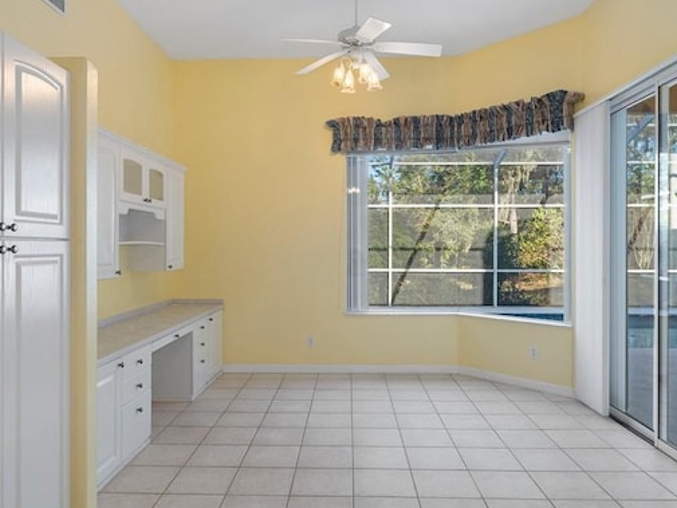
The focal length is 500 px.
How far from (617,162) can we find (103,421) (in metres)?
3.91

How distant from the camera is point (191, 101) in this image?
17.1ft

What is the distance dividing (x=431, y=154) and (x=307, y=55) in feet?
5.31

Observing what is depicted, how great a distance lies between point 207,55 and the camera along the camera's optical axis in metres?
5.07

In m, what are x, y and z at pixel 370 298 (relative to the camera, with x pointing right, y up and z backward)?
(0.34, -0.47, -5.31)

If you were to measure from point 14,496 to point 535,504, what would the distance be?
235cm

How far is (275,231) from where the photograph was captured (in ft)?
17.1

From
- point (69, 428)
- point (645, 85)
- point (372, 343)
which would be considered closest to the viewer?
point (69, 428)

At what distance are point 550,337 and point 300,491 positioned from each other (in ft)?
9.09

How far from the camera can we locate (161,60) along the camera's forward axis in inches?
193

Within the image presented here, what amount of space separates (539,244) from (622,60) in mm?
1833

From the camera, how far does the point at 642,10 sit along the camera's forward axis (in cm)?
329

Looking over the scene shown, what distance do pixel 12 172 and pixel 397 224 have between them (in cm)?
392

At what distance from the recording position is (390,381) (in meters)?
4.88

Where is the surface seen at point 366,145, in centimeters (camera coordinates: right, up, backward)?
(28, 110, -503)

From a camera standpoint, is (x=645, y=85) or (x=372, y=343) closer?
(x=645, y=85)

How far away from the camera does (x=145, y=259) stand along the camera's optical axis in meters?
4.26

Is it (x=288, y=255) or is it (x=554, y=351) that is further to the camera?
(x=288, y=255)

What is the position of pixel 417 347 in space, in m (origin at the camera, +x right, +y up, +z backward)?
(0.82, -0.97, -5.16)

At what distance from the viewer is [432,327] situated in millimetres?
5160

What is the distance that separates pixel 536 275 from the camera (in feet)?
16.0

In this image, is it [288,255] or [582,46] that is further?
[288,255]

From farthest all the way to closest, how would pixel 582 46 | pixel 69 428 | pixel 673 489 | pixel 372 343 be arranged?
pixel 372 343
pixel 582 46
pixel 673 489
pixel 69 428
